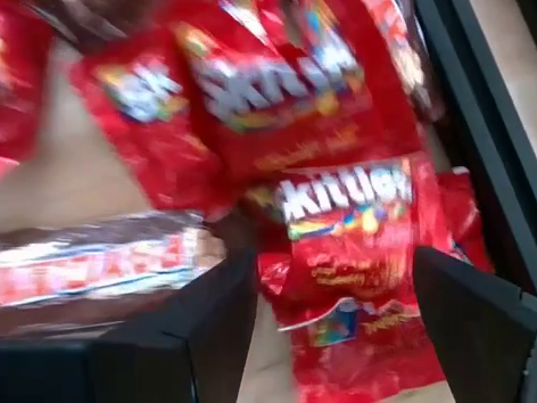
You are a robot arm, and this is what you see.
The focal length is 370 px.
If the arm picks up the black frame rail at (502, 163) and sets it down on the red candy packet at (131, 79), is its sideways motion in the image rightward?

No.

Is the x-value of the red candy packet at (131, 79) larger than that of the black frame rail at (502, 163) in the image?

No.

With pixel rows counted downward from the top edge, which has the smaller row number, the black frame rail at (502, 163) or the red candy packet at (131, 79)?

The red candy packet.

